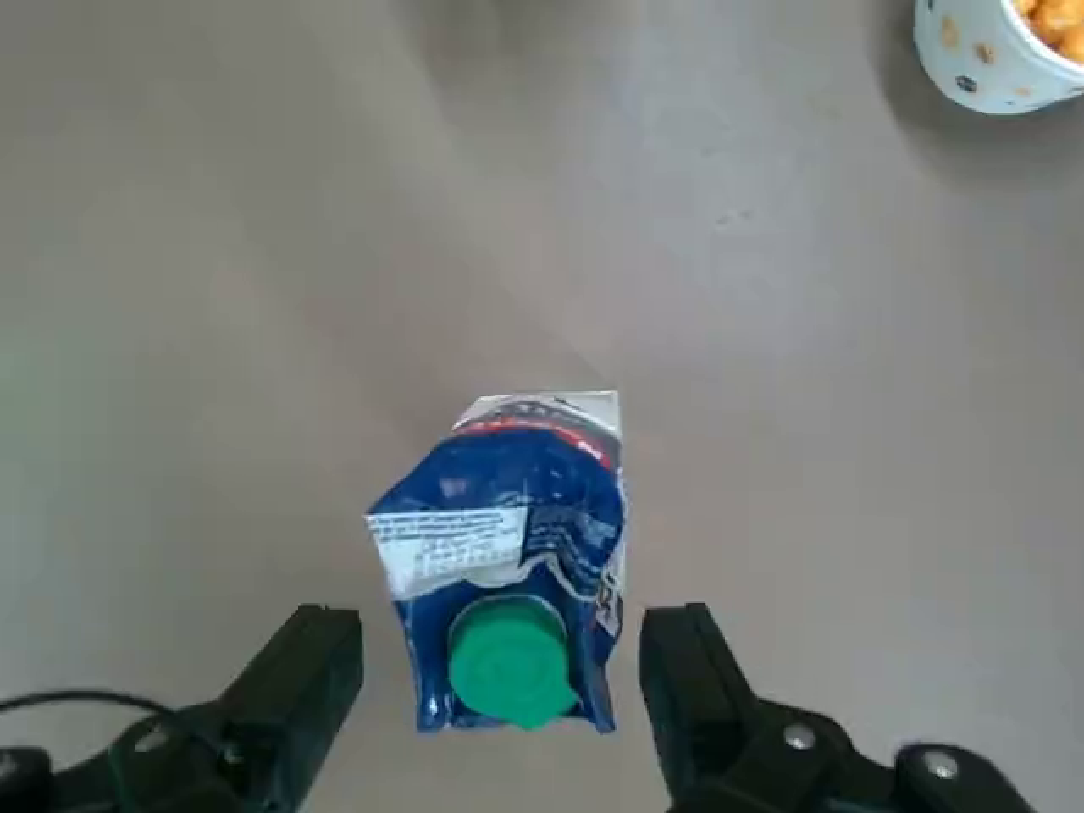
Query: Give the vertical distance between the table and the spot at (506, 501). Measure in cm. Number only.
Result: 19.2
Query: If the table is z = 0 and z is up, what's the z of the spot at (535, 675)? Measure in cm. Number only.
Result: 18.8
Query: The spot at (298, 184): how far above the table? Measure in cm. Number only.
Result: 0.0
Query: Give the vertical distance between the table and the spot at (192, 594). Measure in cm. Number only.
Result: 0.0
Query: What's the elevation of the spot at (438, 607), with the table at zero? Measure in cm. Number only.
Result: 19.1
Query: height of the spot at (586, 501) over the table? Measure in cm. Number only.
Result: 18.6
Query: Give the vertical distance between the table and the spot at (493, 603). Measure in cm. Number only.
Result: 18.8
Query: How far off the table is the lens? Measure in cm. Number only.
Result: 34.4
